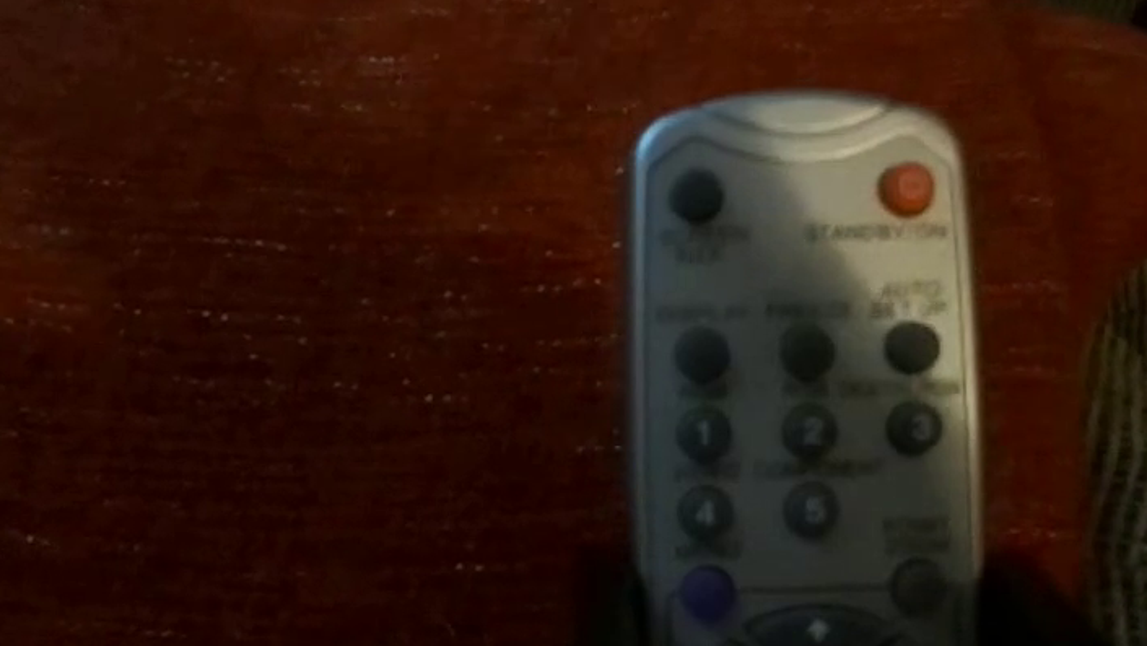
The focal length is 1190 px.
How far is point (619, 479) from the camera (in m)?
0.269
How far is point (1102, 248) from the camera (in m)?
0.297
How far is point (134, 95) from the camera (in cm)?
31.9
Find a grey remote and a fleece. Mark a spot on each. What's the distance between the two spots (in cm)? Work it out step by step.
Grey remote: at (811, 288), depth ≈ 15.8 cm
Fleece: at (114, 386), depth ≈ 28.5 cm
Offset across the image ≈ 14.3 cm
Depth offset = 28.5 − 15.8 = 12.7 cm
Total distance = √(offset across the image² + depth offset²) = √(14.3² + 12.7²) = 19.1 cm
